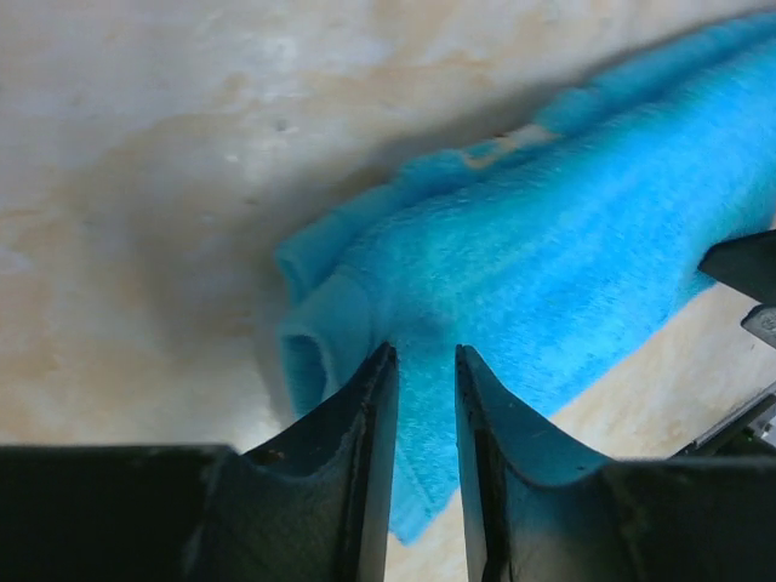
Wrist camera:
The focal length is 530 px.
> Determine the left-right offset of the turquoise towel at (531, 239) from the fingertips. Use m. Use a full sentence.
The left/right displacement of the turquoise towel at (531, 239) relative to the tool tip is 0.030 m right.
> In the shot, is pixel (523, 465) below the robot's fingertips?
Yes.
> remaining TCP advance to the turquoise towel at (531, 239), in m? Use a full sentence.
Measured along the approach axis, the fingertips are short of the turquoise towel at (531, 239) by 0.026 m.
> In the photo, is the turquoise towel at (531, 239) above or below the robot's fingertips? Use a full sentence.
The turquoise towel at (531, 239) appears above the robot's fingertips in the photo.
